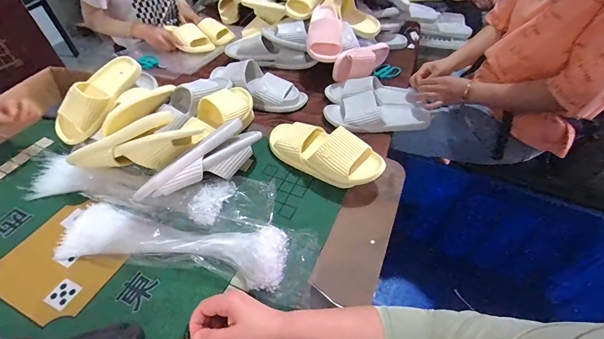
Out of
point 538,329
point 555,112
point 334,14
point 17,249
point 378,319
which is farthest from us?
point 334,14

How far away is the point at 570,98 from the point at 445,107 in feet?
0.858

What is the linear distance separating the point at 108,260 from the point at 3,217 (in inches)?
11.13

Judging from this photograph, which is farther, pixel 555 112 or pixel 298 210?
pixel 555 112

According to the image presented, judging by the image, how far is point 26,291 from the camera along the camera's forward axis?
531 mm

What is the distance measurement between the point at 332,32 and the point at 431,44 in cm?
70.7

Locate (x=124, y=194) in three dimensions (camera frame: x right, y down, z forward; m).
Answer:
(-0.381, 0.053, 0.641)

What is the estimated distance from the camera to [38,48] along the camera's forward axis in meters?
1.973

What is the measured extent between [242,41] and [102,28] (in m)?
0.607

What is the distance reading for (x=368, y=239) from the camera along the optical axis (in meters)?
0.582

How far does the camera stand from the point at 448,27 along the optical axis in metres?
1.415

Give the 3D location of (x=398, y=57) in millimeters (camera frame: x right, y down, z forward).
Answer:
(389, -451, 1203)

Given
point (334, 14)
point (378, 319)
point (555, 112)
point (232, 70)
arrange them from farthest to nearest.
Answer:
1. point (334, 14)
2. point (232, 70)
3. point (555, 112)
4. point (378, 319)

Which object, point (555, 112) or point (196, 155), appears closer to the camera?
point (196, 155)

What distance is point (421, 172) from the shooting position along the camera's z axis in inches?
37.19

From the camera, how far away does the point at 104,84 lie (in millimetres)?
735

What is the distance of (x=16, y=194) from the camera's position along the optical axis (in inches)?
26.59

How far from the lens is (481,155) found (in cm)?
84.4

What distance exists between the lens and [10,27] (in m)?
1.858

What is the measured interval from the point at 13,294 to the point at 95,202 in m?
0.197

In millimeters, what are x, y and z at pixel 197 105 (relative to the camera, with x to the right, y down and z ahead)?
(-261, -160, 749)

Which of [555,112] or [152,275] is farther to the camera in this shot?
[555,112]

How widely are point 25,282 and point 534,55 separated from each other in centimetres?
118.7
